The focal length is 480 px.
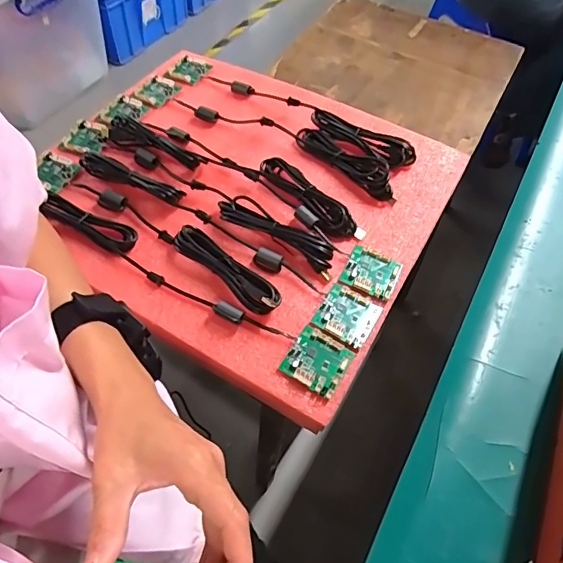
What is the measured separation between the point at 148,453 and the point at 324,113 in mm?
541

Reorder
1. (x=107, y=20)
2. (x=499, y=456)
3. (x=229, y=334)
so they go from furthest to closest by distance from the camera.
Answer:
(x=107, y=20) > (x=229, y=334) > (x=499, y=456)

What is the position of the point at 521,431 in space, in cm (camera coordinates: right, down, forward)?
(12.3, 7.7, 24.7)

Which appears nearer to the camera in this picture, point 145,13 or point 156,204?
point 156,204

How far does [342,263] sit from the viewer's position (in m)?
0.558

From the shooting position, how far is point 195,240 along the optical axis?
21.15 inches

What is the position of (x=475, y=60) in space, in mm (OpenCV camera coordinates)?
(389, -444, 969)

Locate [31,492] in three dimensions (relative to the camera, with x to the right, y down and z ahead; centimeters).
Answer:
(-15.2, 12.8, 29.5)

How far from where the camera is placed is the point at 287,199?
600 millimetres

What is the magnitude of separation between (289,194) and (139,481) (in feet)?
1.376

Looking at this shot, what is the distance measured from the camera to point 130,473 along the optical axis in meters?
0.248

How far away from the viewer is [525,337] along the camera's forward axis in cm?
28.2

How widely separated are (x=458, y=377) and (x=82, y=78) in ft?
5.410

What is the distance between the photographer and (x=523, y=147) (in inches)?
56.65

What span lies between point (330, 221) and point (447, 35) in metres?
0.687

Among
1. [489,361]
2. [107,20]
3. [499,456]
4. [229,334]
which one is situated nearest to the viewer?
[499,456]

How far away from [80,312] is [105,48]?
153.7 centimetres

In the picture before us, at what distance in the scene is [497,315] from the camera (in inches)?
11.31

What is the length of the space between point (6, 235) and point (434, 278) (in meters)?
1.121

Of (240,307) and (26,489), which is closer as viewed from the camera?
(26,489)

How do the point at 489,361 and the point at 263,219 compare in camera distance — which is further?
the point at 263,219

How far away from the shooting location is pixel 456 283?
1.219 metres

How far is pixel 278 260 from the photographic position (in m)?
0.544
